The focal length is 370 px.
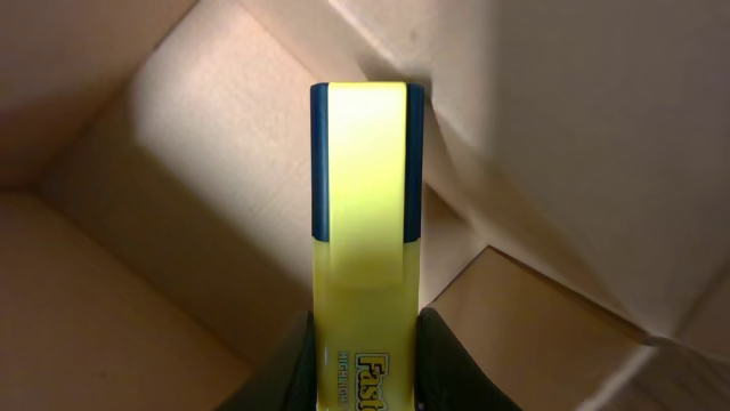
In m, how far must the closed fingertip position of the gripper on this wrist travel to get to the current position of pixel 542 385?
0.062

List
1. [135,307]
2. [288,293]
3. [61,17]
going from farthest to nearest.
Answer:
[288,293]
[135,307]
[61,17]

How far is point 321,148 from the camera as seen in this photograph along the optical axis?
75mm

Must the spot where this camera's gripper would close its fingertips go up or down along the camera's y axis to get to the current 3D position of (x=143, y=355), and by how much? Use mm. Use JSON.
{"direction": "down", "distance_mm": 25}

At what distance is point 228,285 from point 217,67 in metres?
0.104

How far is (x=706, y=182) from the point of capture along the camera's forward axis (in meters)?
0.092

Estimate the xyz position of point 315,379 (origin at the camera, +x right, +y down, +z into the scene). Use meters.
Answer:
(-0.011, 0.040, 0.085)

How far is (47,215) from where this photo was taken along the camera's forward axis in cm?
16.6

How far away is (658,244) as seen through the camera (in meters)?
0.093

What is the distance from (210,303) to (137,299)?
0.105 feet

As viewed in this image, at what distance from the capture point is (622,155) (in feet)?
0.288

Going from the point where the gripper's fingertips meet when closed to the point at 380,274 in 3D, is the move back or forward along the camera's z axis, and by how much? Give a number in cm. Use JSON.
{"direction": "back", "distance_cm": 1.8}

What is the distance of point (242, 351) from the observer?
0.189m

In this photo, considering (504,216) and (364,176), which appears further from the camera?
(504,216)

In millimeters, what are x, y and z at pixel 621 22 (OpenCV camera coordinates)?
(60, -42, 85)

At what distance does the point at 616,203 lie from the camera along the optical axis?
0.090 metres

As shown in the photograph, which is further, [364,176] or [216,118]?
[216,118]

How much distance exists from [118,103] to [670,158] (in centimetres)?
20.5

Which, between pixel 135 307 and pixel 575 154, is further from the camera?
pixel 135 307

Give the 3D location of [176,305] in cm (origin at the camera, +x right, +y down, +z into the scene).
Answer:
(-9.2, 5.0, 18.3)

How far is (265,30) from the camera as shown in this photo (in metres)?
0.167

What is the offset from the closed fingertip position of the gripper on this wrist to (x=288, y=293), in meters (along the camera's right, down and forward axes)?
(-0.037, 0.011, 0.092)

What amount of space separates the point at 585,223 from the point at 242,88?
5.84 inches

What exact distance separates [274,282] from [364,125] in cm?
13.3

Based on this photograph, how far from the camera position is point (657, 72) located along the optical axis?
87 millimetres

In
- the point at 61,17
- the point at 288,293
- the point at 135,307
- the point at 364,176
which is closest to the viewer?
the point at 364,176
